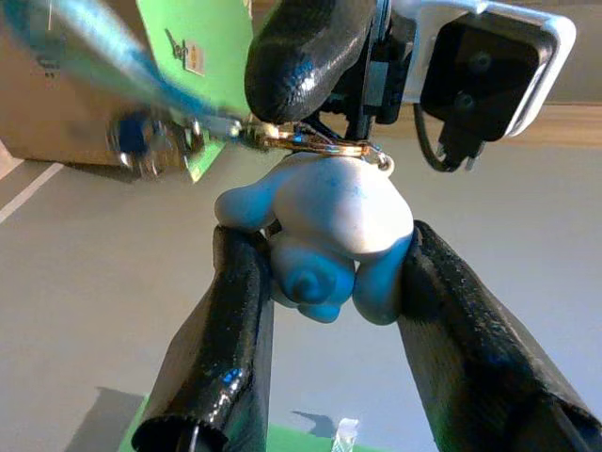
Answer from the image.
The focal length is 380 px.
the point at [403, 330]/the point at [377, 87] farther from lens = The point at [377, 87]
distance camera to the point at [356, 218] = 3.1 in
farther item, the point at [403, 24] vs the point at [307, 88] = The point at [403, 24]
distance camera to the point at [522, 26] = 5.7 in
est. distance the point at [403, 330] to the point at [356, 218] = 1.2 in
distance between the point at [377, 87] and the point at [522, 26] = 2.3 in
